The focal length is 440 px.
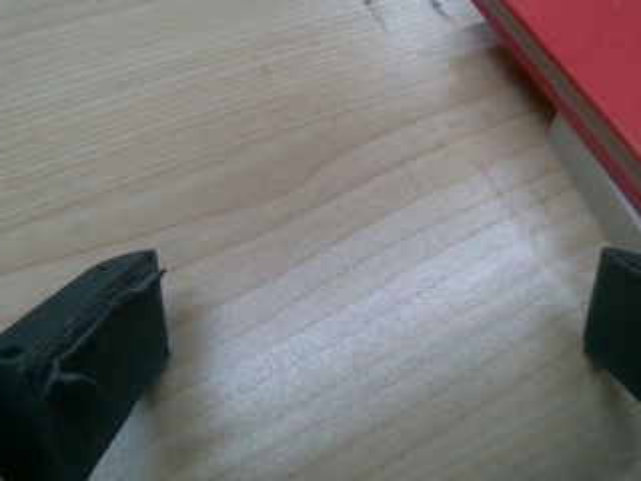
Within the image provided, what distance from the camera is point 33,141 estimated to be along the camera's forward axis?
4.92 inches

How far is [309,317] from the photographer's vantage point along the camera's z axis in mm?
100

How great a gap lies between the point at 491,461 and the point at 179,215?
91mm

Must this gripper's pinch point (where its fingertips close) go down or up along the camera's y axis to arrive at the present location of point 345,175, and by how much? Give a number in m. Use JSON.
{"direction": "up", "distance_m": 0.025}

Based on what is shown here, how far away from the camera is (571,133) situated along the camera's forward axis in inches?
4.35

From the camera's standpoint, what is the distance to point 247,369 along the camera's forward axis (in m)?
0.096

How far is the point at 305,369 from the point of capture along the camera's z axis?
0.312 ft

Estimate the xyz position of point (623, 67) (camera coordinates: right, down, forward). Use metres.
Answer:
(0.073, -0.042, 0.102)

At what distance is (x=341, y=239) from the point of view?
0.356 ft

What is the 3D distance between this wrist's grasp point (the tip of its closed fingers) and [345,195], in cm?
2.0

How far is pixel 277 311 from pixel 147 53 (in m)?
0.097

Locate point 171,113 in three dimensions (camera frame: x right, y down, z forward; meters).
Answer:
(-0.044, -0.037, 0.128)

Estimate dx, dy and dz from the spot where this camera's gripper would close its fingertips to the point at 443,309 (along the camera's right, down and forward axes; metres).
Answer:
(0.017, 0.008, -0.013)

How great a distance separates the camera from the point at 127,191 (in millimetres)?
117

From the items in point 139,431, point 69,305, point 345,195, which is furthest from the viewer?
point 345,195

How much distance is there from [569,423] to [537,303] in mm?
26

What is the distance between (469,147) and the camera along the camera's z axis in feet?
0.393

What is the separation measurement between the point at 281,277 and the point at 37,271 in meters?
0.060

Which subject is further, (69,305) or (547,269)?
(547,269)

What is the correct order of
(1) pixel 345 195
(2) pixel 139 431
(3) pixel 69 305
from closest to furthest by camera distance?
(3) pixel 69 305, (2) pixel 139 431, (1) pixel 345 195

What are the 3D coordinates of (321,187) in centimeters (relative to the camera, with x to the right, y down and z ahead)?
(0.0, -1.4, 11.5)

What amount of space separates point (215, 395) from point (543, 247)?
8.5 centimetres

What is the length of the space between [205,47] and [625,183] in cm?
12.5

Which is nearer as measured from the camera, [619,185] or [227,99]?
[619,185]

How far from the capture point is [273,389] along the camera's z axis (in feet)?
0.307

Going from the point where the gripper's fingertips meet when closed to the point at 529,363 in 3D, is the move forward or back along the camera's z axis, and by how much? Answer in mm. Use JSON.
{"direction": "back", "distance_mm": 19}
